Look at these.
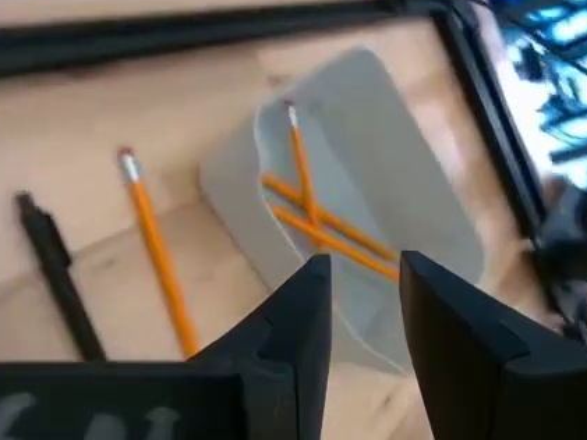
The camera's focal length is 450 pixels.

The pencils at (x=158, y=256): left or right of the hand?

left

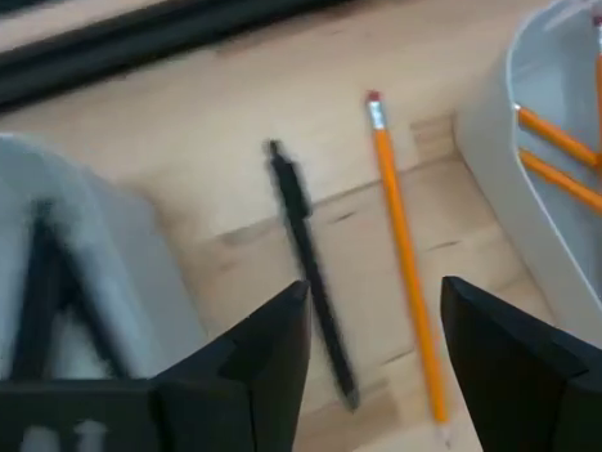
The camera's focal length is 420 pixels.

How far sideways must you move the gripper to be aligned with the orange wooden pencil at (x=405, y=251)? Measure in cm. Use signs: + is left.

-2.6

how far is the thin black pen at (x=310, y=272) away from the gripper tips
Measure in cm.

10.8

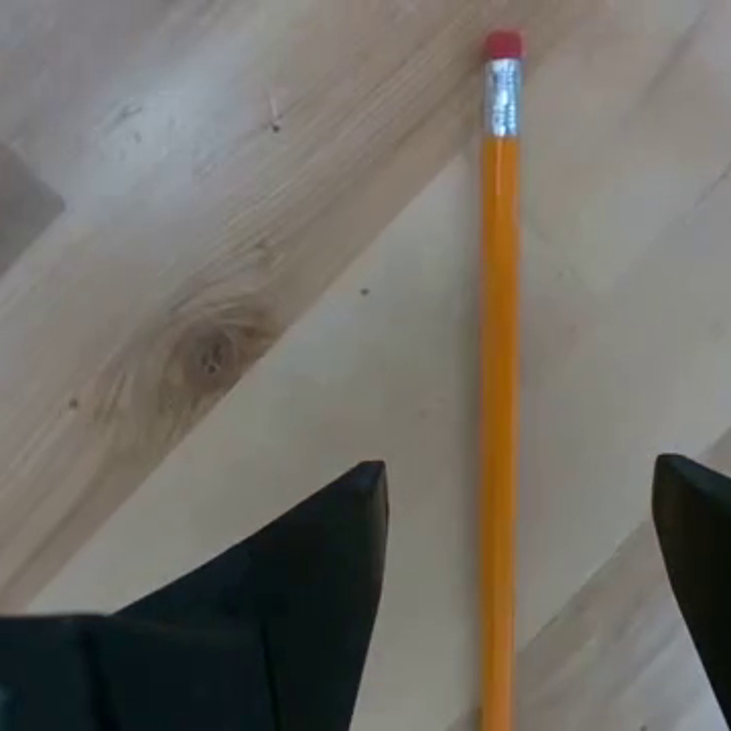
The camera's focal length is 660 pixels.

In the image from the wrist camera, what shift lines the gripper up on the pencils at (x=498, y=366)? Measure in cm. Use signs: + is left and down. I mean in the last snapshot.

[+0.2, -1.0]

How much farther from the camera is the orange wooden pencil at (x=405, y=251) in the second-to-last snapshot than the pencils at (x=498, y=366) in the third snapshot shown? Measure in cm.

8.2

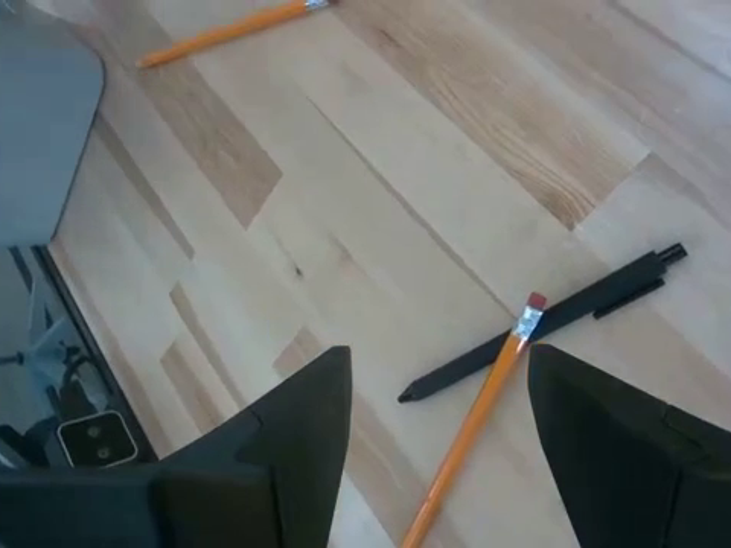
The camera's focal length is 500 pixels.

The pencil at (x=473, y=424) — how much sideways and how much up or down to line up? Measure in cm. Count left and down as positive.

[-2.6, +8.6]

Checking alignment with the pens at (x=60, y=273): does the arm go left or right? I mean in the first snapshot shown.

left

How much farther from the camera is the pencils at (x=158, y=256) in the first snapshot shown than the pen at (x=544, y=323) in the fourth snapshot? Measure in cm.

4.7

